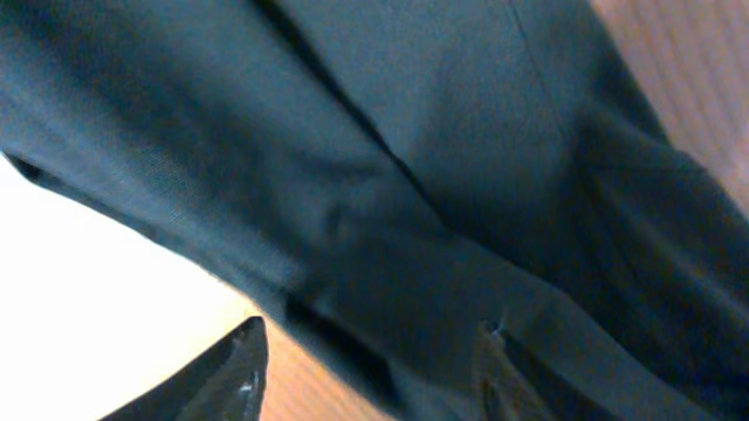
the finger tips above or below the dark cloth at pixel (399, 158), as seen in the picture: below
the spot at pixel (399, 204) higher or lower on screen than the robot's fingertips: higher
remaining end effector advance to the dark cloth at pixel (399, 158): 5cm
